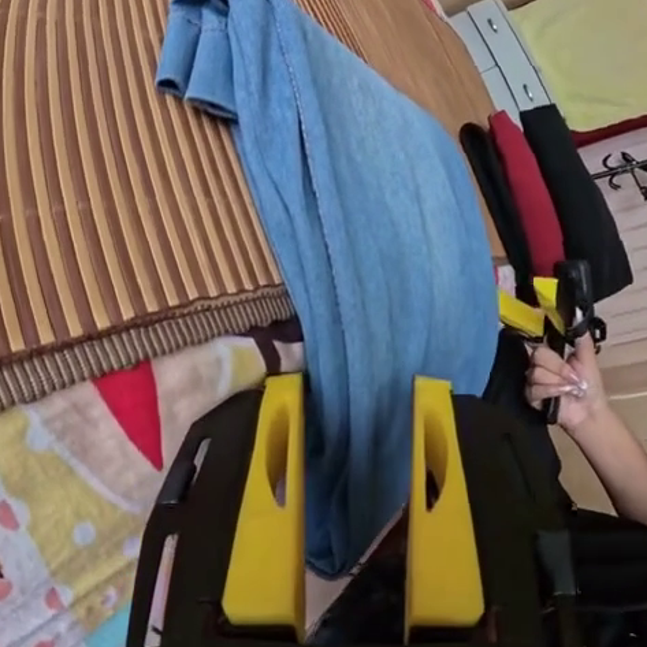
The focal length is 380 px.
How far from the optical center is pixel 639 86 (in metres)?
1.656

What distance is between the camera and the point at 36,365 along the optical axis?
124 millimetres

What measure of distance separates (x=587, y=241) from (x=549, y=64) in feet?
6.901

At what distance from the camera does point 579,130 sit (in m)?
1.992

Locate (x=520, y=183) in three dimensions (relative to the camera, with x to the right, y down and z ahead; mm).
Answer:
(409, -311, 739)

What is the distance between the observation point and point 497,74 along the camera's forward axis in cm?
203.1

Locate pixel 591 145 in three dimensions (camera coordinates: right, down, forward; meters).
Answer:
(1.775, -1.300, 2.130)

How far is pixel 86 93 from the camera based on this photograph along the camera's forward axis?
158 millimetres

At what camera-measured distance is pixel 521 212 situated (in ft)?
2.479

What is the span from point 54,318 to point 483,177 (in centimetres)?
82.9

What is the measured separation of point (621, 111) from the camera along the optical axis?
1783mm

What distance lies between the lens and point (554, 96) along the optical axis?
6.526 ft

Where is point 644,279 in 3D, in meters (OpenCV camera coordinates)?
(2.242, -0.402, 2.149)

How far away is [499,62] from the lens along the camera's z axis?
199.4 cm
